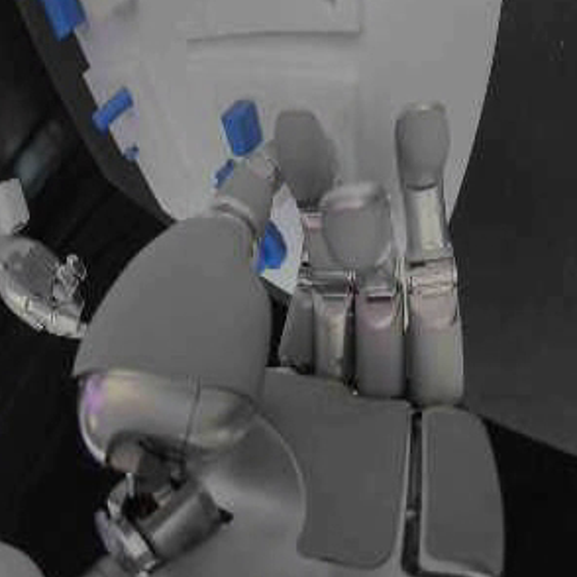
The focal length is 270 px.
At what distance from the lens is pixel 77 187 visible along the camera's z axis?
2.826ft

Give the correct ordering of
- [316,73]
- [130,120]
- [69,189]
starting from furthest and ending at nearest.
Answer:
1. [69,189]
2. [130,120]
3. [316,73]

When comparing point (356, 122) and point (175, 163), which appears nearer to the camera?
point (356, 122)

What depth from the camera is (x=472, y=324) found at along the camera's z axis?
6.91 inches

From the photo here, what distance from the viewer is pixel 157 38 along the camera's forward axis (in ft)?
0.417

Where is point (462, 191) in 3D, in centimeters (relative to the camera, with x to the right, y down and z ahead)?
(8.6, -3.4, 11.1)

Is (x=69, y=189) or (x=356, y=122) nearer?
(x=356, y=122)

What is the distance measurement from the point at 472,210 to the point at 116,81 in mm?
286

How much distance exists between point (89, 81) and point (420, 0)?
1.089 ft

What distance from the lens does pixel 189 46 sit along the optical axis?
0.401 ft

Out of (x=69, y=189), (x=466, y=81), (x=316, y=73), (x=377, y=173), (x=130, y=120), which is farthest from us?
(x=69, y=189)

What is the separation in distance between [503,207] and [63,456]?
1027mm

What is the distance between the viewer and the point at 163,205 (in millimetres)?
360

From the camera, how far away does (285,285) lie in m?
0.284

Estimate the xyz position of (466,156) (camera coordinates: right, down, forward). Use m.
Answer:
(0.076, -0.041, 0.092)

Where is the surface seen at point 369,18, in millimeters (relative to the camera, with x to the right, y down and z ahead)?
(32, -78, 74)

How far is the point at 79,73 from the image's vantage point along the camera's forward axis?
0.832 feet

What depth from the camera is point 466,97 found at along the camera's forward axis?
0.250ft

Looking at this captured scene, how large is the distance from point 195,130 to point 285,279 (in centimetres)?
14.8

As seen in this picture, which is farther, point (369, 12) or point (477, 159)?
point (477, 159)

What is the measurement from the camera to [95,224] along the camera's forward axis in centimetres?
93.1

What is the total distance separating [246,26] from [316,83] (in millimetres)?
40

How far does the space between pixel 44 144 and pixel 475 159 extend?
118.7cm
